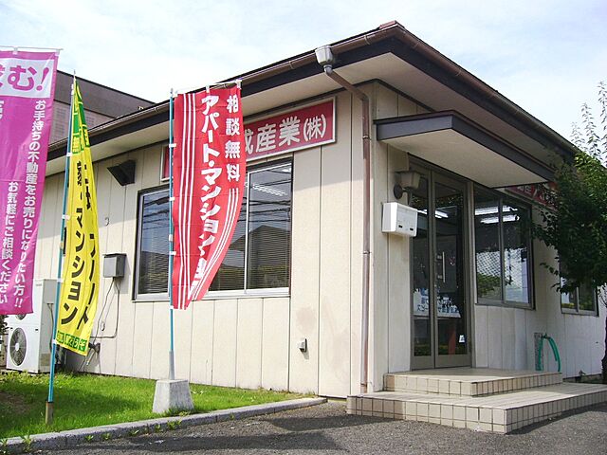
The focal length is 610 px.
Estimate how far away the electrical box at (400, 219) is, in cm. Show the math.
Endpoints: (381, 219), (418, 219)
Physical size ≈ 34.6 cm
Size in pixels = 418 − 381 = 37 px
Distance from the camera = focal length × physical size ÷ size in pixels = 610 × 34.6 ÷ 37 = 570.4 cm
